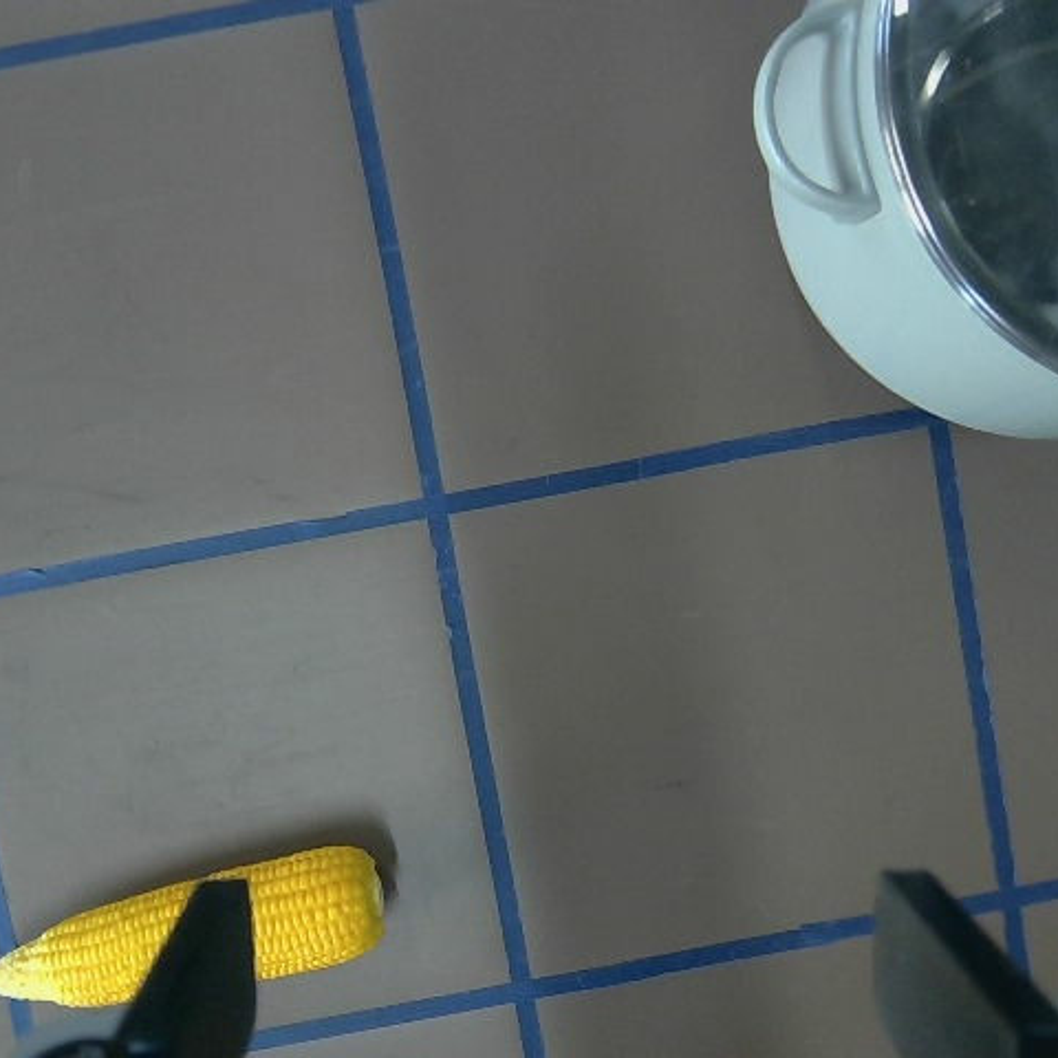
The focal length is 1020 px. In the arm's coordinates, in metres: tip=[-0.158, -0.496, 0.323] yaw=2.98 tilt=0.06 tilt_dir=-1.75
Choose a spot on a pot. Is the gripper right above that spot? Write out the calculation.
Pot: at (955, 329)
Where the gripper would land: (502, 625)
Offset right in the picture: about 0.159 m
Offset up in the picture: about 0.118 m
Picture right, in the arm's axes = (cos(yaw), sin(yaw)) = (cos(2.98), sin(2.98)) = (-0.987, 0.161)
Picture up, in the arm's axes = (-sin(yaw), cos(yaw)) = (-0.161, -0.987)
Move = offset right * picture right + offset up * picture up = 0.159 * (-0.987, 0.161) + 0.118 * (-0.161, -0.987) = (-0.176, -0.091) m
Goal = tip + move = (-0.158, -0.496) + (-0.176, -0.091) = (-0.334, -0.587) m
Length of the move = sqrt((-0.176)^2 + (-0.091)^2) = 0.198 m
Lined up (within 0.02 m)? 0.198 >= 0.02, so no
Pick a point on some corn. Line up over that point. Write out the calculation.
Corn: at (292, 909)
Where the gripper would land: (502, 625)
Offset right in the picture: about -0.093 m
Offset up in the picture: about -0.117 m
Picture right, in the arm's axes = (cos(yaw), sin(yaw)) = (cos(2.98), sin(2.98)) = (-0.987, 0.161)
Picture up, in the arm's axes = (-sin(yaw), cos(yaw)) = (-0.161, -0.987)
Move = offset right * picture right + offset up * picture up = -0.093 * (-0.987, 0.161) + (-0.117) * (-0.161, -0.987) = (0.111, 0.101) m
Goal = tip + move = (-0.158, -0.496) + (0.111, 0.101) = (-0.047, -0.395) m
Length of the move = sqrt(0.111^2 + 0.101^2) = 0.150 m
Lined up before moving (within 0.02 m)? 0.150 >= 0.02, so no
